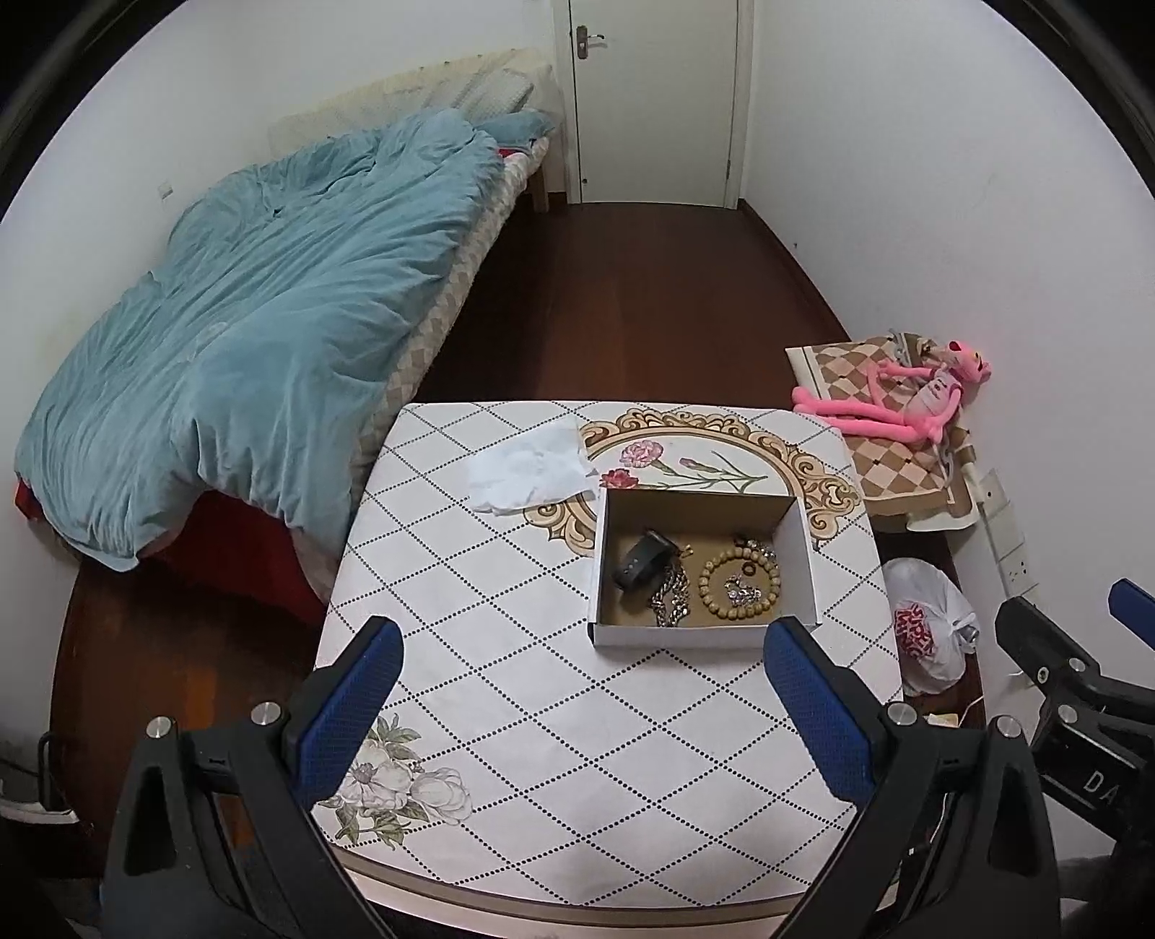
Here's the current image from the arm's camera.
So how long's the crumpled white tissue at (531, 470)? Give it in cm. 13
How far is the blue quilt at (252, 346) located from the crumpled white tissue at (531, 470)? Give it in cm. 36
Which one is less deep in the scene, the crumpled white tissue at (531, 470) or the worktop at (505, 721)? worktop
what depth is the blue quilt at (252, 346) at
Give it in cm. 38
